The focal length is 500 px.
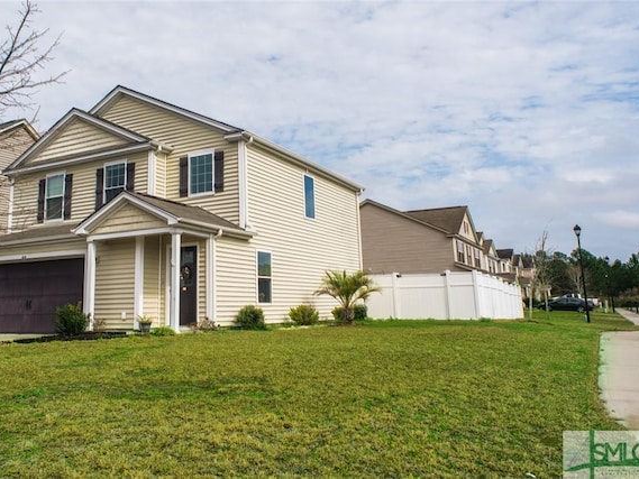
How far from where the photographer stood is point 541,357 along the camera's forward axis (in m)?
8.47

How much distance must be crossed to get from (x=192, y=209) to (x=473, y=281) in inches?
432

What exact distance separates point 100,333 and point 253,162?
21.3 feet

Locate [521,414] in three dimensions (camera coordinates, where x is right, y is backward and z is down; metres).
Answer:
(1.88, -4.68, 1.63)

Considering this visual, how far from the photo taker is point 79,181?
54.9 feet

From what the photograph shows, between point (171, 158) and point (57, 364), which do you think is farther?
point (171, 158)

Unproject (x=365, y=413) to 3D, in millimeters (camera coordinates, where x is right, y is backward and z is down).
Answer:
(426, -4653, 1608)

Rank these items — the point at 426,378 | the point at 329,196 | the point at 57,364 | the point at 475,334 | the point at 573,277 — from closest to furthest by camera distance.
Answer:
the point at 426,378
the point at 57,364
the point at 475,334
the point at 329,196
the point at 573,277

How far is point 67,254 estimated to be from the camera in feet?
48.2

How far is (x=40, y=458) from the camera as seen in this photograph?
12.0 feet

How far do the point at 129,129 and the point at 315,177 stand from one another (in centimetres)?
670

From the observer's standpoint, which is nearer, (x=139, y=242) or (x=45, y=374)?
(x=45, y=374)

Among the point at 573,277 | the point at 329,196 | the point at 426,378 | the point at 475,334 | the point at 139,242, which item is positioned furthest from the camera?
the point at 573,277

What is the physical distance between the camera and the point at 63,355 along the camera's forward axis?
8425 millimetres

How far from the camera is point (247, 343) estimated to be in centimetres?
951

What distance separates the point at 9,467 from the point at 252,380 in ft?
9.59

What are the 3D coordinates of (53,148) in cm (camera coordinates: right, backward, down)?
(-922, -1744, -315)

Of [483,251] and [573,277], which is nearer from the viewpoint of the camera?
[483,251]

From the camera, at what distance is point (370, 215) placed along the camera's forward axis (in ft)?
103

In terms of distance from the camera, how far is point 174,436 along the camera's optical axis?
4.03m

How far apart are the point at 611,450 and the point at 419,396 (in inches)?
73.8

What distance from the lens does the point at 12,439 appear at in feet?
13.4

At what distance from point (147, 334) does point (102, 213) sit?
3.68 metres
